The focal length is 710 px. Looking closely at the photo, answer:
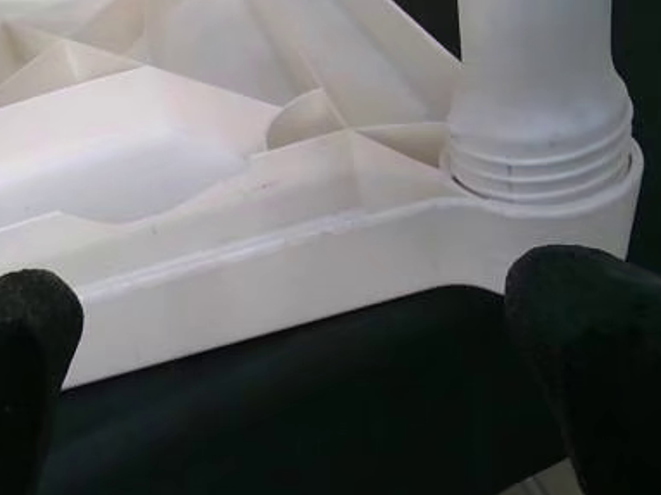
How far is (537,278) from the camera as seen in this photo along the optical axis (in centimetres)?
9.9

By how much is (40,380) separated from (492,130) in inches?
6.06

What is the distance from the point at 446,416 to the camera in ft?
0.862

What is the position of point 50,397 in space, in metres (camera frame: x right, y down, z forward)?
(-0.035, 0.019, 0.086)

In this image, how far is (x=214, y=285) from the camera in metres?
0.219

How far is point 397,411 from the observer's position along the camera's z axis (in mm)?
254

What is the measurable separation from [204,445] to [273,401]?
1.07 inches

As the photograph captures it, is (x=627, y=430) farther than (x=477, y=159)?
No

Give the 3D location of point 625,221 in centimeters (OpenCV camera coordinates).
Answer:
(8.9, -0.8, 22.5)

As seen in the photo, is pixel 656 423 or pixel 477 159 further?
pixel 477 159

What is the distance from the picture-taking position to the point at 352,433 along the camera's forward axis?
252mm

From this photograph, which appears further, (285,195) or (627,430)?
(285,195)

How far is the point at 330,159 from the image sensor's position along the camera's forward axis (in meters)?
0.227

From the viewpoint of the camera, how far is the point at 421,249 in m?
0.226

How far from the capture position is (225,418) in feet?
0.750

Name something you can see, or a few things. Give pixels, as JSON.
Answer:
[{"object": "upturned white table", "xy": [125, 162]}]

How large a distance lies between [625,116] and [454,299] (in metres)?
0.075
